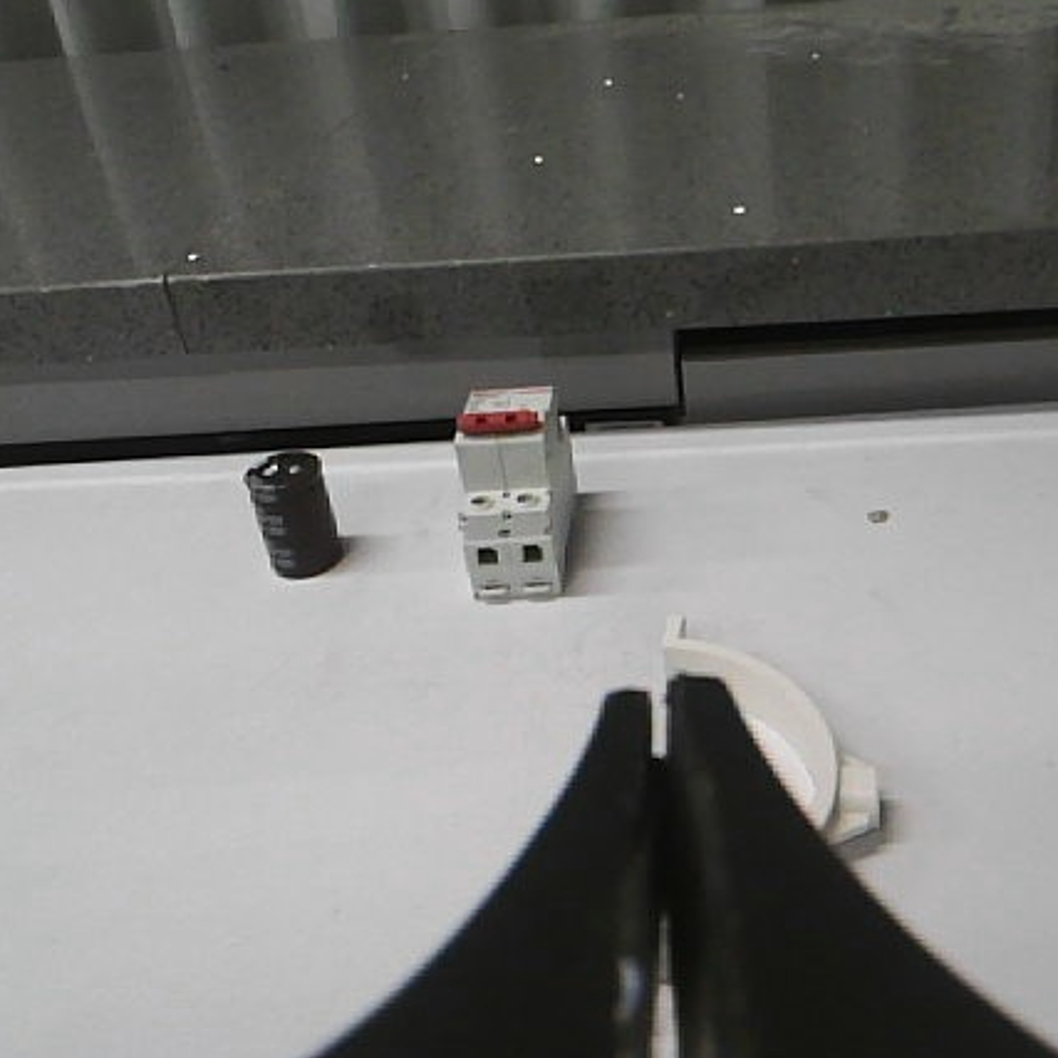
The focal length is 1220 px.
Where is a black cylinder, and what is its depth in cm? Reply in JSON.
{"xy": [283, 484], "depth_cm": 48.7}
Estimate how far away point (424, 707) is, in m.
0.431
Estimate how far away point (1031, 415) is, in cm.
57.4
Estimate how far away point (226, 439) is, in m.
0.605
